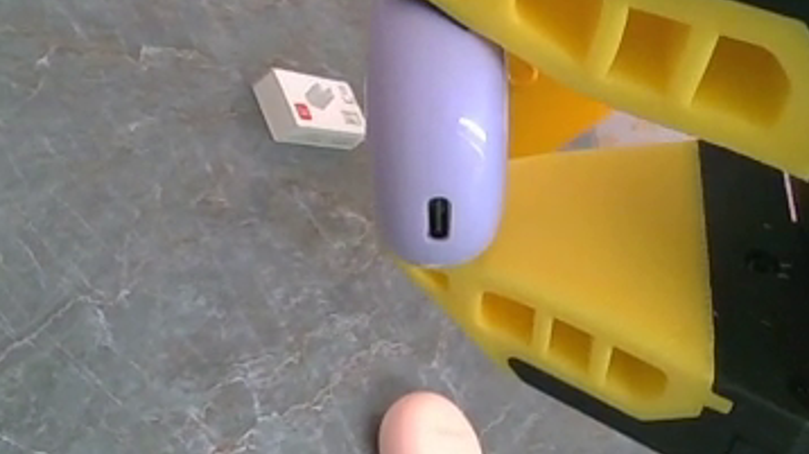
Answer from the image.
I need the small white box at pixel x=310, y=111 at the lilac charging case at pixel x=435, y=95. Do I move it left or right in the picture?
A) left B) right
B
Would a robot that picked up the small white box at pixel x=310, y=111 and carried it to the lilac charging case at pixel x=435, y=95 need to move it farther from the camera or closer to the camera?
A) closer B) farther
A
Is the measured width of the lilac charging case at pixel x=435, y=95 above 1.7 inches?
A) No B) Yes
A
